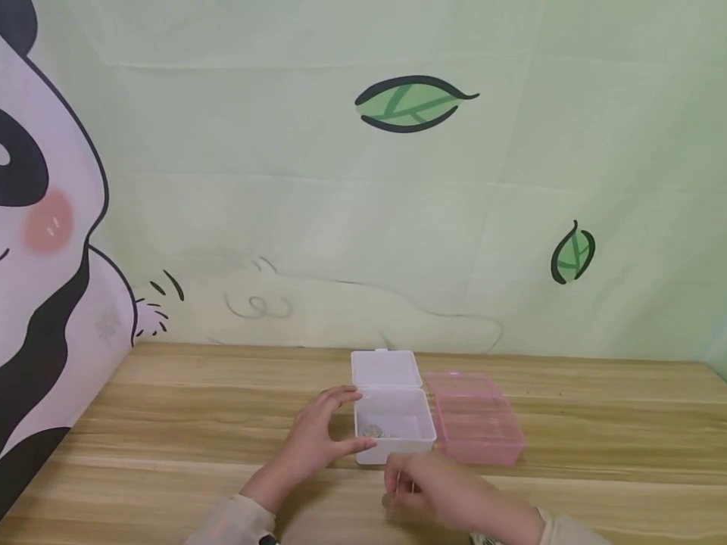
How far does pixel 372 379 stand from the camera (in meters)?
0.572

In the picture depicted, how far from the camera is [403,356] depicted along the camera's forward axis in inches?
24.03

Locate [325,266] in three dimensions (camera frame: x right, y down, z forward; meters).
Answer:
(-0.059, -0.011, 0.600)

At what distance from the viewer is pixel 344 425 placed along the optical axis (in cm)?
55.3

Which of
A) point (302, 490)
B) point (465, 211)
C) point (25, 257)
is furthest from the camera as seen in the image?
point (465, 211)

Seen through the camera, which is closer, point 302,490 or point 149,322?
point 302,490

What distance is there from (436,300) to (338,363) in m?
0.209

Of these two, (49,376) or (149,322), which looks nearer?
(49,376)

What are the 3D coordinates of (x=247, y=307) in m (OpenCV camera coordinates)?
(-0.194, 0.065, 0.641)

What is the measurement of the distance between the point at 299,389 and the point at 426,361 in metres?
0.224

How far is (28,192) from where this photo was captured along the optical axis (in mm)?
415

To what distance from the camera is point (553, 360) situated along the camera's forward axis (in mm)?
702

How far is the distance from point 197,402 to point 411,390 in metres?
0.325

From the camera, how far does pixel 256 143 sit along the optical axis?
0.474 meters

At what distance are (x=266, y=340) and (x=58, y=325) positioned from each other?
1.021ft

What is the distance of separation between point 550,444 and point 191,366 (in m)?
0.553

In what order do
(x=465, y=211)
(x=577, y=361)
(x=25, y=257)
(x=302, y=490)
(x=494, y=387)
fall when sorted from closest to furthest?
(x=25, y=257) < (x=302, y=490) < (x=465, y=211) < (x=494, y=387) < (x=577, y=361)

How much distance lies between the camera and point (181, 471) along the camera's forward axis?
0.481m

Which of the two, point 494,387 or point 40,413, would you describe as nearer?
point 40,413

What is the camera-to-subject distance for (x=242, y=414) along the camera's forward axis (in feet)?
1.880

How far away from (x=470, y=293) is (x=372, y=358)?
0.634ft

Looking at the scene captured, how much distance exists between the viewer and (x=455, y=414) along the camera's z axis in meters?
0.587

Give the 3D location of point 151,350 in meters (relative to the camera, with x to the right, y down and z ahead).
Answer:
(-0.373, 0.153, 0.662)
